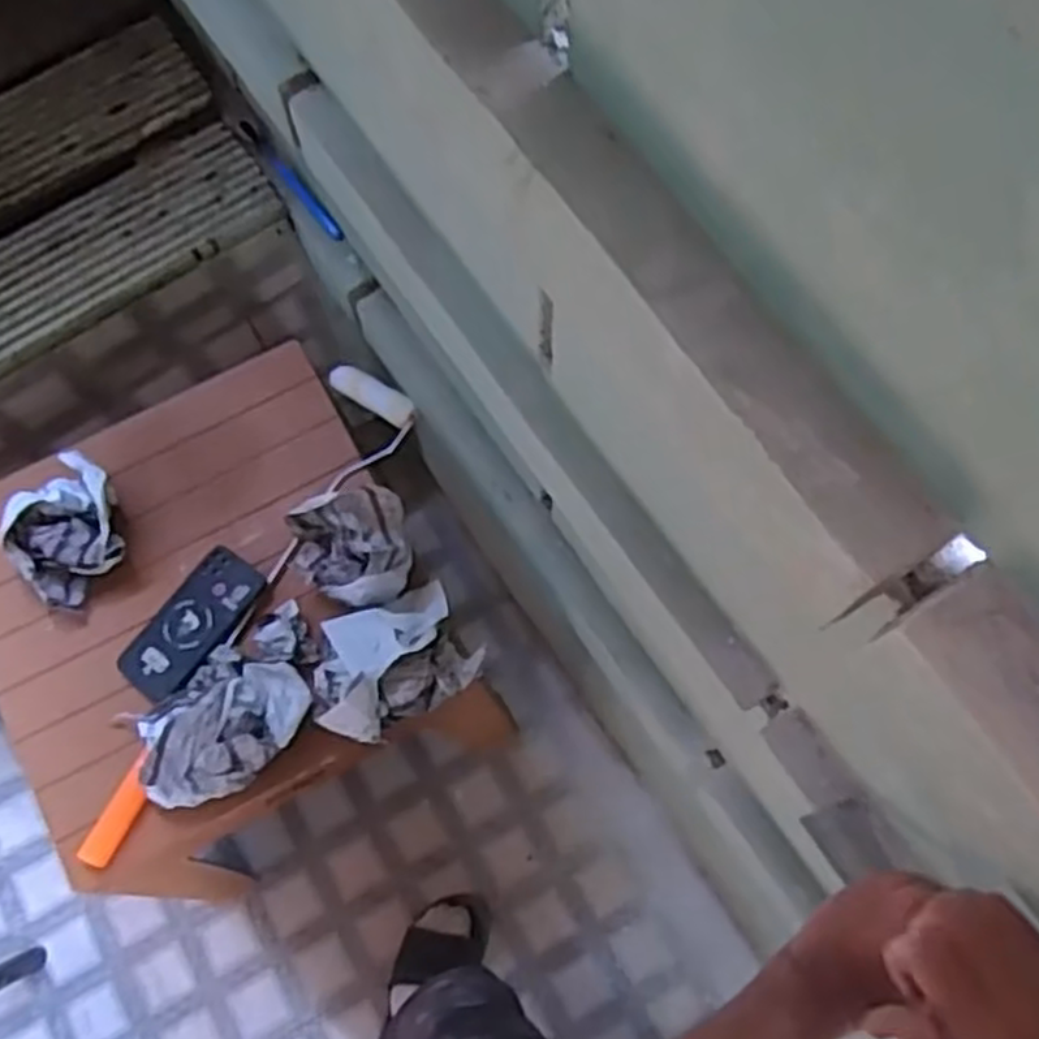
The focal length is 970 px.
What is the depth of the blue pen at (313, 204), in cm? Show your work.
Edge pixels: (275, 159), (340, 241)
True size across the line of sight ≈ 11.3 cm
Size in pixels = √((340 - 275)² + (241 - 159)²) = 105 px
Depth = focal length × true size / size in pixels = 970 × 11.3 / 105 = 104.4 cm
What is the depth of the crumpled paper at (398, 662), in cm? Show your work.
Edge pixels: (336, 735), (483, 649)
True size across the line of sight ≈ 16.9 cm
Size in pixels = √((483 - 336)² + (735 - 649)²) = 170 px
Depth = focal length × true size / size in pixels = 970 × 16.9 / 170 = 96.4 cm
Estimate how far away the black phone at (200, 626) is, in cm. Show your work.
Edge pixels: (249, 562), (136, 692)
True size across the line of sight ≈ 18.1 cm
Size in pixels = √((249 - 136)² + (692 - 562)²) = 172 px
Depth = focal length × true size / size in pixels = 970 × 18.1 / 172 = 102.1 cm
